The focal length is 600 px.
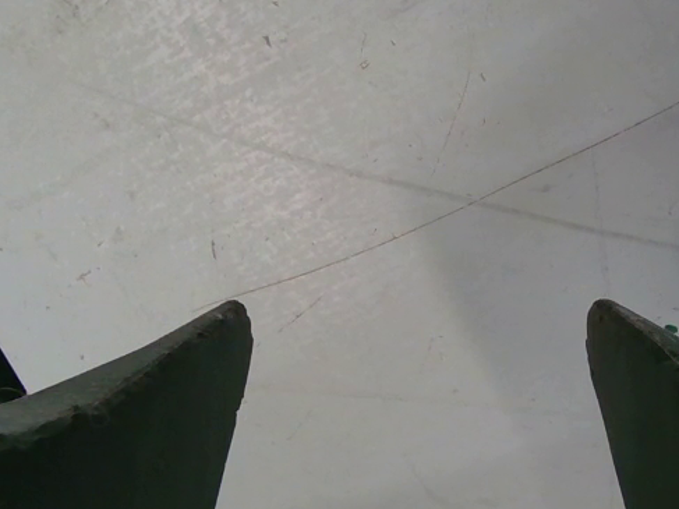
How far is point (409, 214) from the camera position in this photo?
19.8cm

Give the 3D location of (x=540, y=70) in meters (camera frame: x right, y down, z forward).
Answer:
(0.060, -0.055, 0.172)

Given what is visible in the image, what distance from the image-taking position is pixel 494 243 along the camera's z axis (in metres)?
0.192

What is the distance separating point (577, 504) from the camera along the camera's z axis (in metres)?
0.211

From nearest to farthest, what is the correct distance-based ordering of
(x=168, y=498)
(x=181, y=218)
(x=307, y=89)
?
(x=168, y=498)
(x=307, y=89)
(x=181, y=218)

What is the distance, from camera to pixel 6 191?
245 millimetres

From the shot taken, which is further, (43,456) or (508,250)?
(508,250)

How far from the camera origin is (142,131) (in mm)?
219

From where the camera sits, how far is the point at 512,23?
0.170 metres

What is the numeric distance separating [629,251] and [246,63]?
13.8cm

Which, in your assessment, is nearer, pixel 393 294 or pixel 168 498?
pixel 168 498

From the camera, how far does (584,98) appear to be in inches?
6.69

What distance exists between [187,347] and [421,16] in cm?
12.1

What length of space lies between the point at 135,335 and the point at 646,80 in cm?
20.5

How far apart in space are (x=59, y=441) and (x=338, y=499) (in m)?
0.184

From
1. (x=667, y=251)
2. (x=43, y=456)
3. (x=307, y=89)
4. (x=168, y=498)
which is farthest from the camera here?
(x=307, y=89)

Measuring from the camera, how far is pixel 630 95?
0.166m

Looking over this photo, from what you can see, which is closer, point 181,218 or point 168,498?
point 168,498

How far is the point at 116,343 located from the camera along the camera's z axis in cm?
25.2

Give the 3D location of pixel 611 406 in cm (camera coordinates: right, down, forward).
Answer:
(5.9, 3.3, 12.4)

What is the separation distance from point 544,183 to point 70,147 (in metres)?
0.169

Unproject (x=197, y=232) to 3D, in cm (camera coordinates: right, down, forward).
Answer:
(-5.0, -0.8, 22.5)
